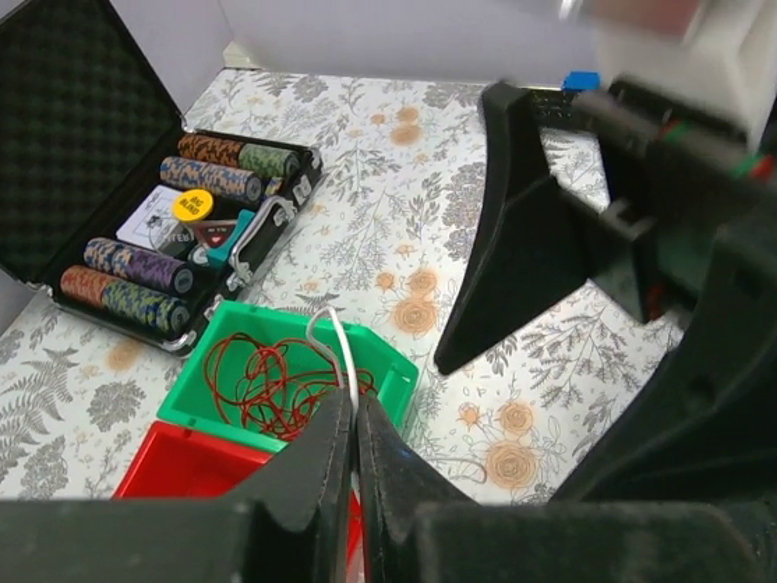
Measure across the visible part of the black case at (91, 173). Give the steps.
True size ≈ 30.1 cm
Endpoints: (17, 278), (159, 81)
Size in pixels = √((159 - 17)² + (278 - 81)²) = 243 px
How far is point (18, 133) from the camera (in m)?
0.568
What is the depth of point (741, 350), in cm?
12.5
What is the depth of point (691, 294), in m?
0.195
